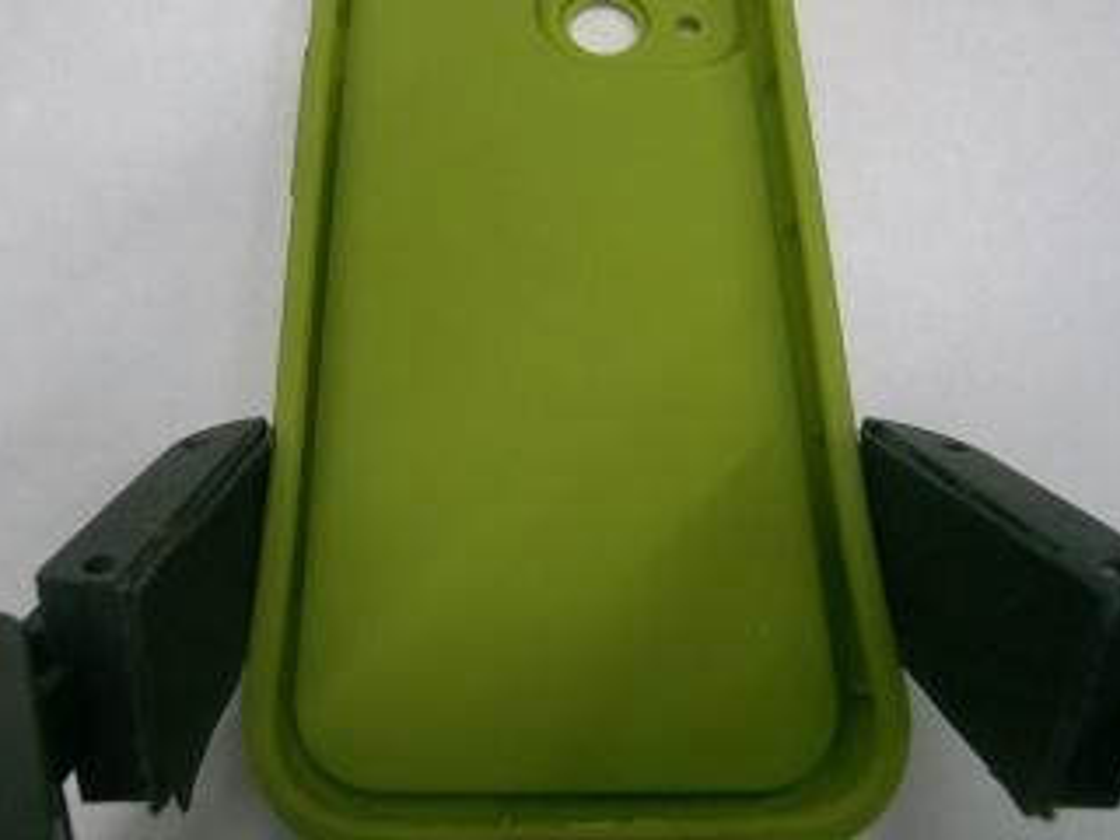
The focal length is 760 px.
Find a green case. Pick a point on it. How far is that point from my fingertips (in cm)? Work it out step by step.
Where the fingertips would meet: at (545, 470), depth ≈ 11.4 cm
Green case: at (575, 656), depth ≈ 8.9 cm
Ahead = object depth − fingertip depth = 8.9 − 11.4 = -2.5 cm
Right of the fingertips ≈ 0.2 cm
Down from the fingertips ≈ 2.0 cm
Straight-line distance = √(ahead² + right² + down²) = √((-2.5)² + 0.2² + 2.0²) = 3.2 cm
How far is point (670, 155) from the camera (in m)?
0.109
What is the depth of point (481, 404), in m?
0.097
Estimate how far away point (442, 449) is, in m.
0.095
